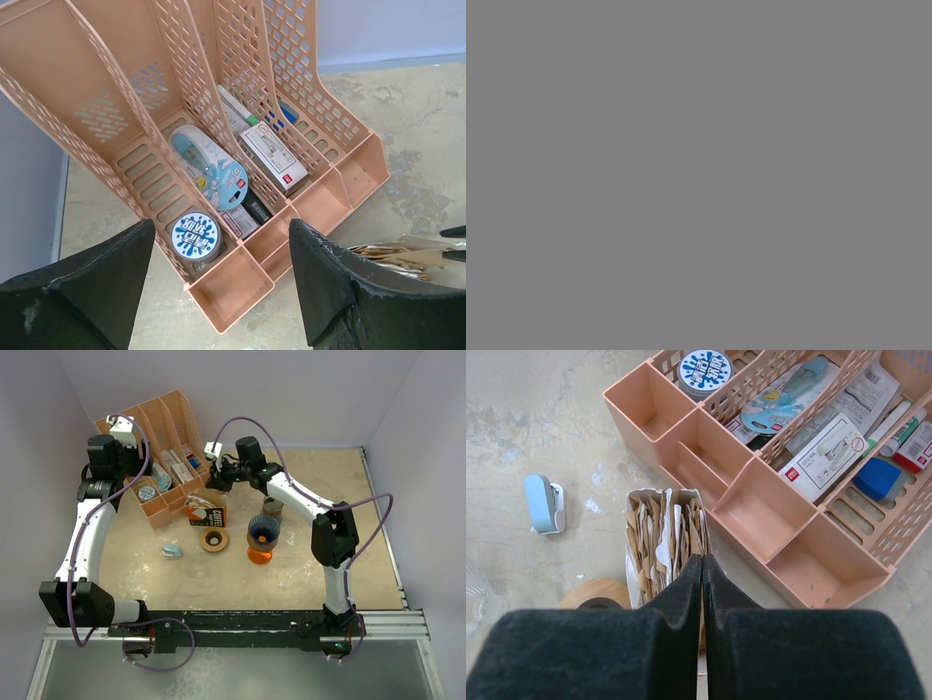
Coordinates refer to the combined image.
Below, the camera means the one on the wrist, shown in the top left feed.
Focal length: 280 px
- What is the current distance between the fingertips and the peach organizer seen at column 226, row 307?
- 29.6 centimetres
